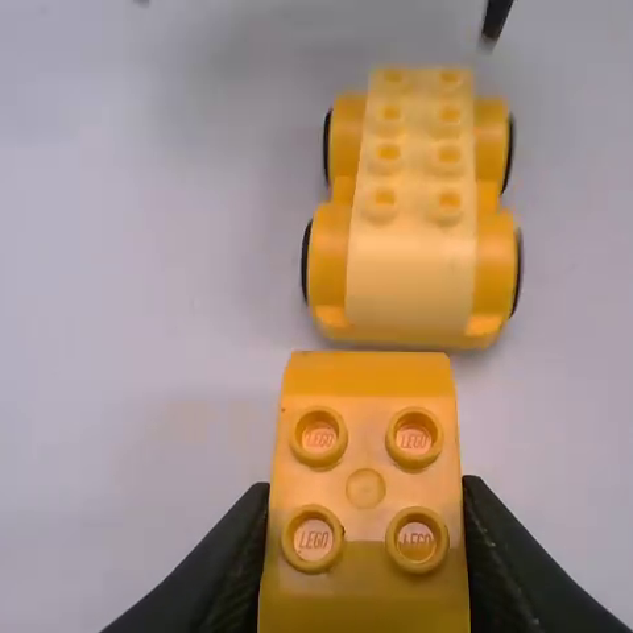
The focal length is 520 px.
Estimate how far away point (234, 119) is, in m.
0.21
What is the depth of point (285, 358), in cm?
15.5
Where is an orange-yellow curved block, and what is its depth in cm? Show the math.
Location: (365, 479)
Endpoints: (271, 492), (460, 492)
Size in pixels = 460 - 271 = 189 px
Physical size ≈ 3.1 cm
Depth = focal length × physical size / size in pixels = 520 × 3.1 / 189 = 8.5 cm
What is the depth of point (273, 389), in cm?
15.0
